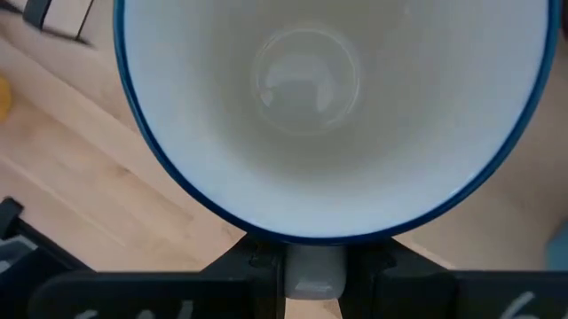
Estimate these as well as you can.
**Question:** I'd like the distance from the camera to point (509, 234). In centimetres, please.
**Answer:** 30.2 cm.

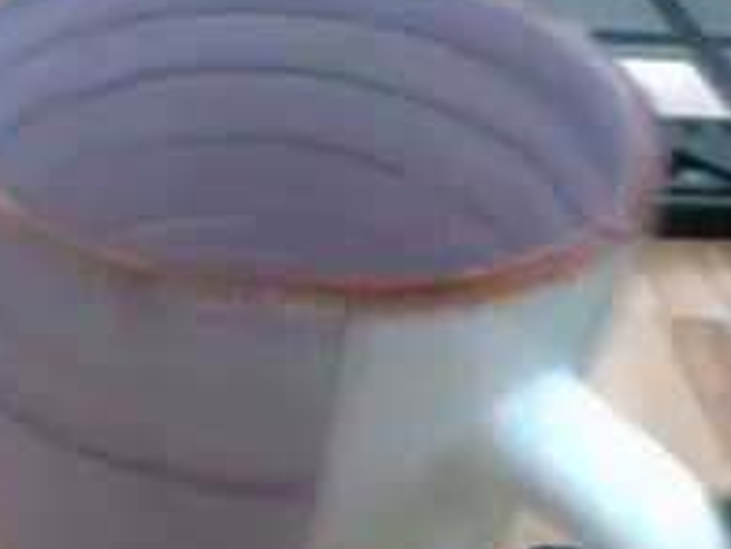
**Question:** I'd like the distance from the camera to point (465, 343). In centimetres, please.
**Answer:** 11.8 cm.

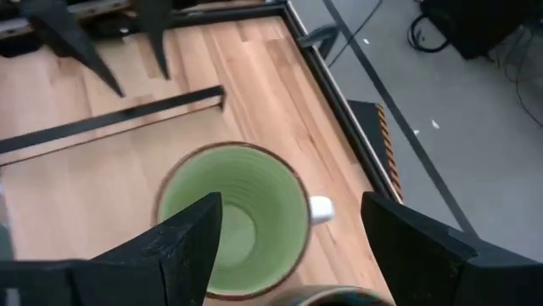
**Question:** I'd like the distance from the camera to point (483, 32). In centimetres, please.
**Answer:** 187.9 cm.

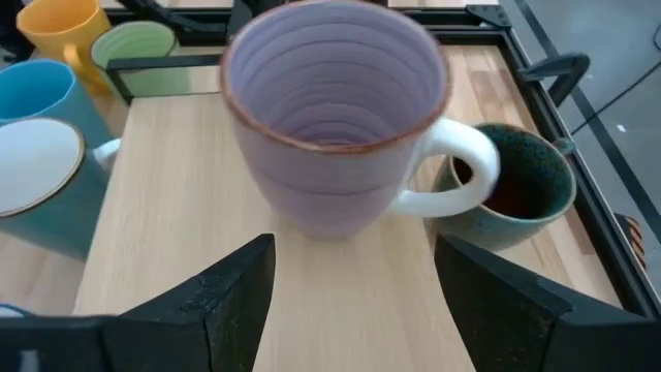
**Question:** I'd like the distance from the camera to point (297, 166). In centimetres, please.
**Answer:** 11.6 cm.

